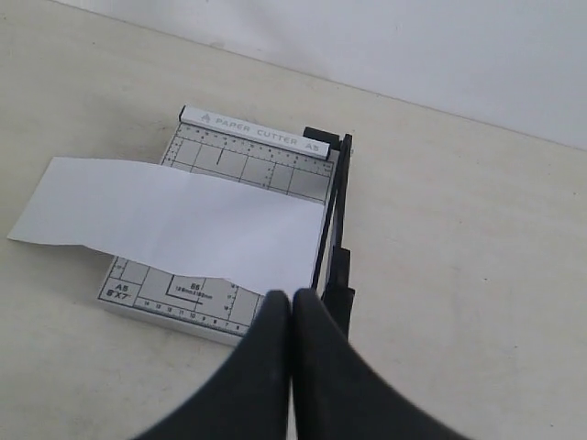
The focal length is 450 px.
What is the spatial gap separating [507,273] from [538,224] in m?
0.084

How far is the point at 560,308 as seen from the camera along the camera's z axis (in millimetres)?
481

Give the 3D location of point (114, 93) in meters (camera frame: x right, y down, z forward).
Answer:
(-0.209, -0.121, 0.546)

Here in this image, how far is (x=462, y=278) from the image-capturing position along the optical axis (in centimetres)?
48.4

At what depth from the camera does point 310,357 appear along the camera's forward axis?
85mm

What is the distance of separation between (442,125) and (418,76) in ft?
0.239

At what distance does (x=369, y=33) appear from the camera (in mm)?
529

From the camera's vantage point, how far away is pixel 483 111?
22.97 inches

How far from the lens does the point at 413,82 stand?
57.4 cm

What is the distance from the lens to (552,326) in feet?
1.542

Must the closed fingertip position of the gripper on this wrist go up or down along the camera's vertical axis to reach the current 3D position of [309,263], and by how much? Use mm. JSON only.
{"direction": "down", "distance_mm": 31}

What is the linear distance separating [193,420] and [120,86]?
55.0cm

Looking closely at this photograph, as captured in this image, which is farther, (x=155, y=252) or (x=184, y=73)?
(x=184, y=73)

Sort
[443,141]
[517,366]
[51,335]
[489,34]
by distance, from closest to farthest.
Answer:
[51,335] → [517,366] → [489,34] → [443,141]

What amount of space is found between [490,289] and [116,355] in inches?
14.73

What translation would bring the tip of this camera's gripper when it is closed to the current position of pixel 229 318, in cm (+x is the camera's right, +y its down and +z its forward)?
(-5.2, 7.3, 27.4)

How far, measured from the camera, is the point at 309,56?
58.0 centimetres

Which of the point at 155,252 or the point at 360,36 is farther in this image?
the point at 360,36

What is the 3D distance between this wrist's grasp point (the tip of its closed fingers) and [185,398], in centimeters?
31.9

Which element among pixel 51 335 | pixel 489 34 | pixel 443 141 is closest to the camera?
pixel 51 335

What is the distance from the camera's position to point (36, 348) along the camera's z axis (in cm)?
39.6

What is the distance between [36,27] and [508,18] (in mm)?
559

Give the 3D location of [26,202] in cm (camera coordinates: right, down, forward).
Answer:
(-26.5, 0.7, 46.2)

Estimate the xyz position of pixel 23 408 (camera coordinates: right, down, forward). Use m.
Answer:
(-0.217, 0.174, 0.373)

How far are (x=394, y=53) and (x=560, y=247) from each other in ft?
0.960

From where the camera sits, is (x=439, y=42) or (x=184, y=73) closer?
(x=439, y=42)

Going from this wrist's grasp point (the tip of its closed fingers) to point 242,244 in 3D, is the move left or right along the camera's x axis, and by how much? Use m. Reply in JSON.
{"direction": "left", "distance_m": 0.044}
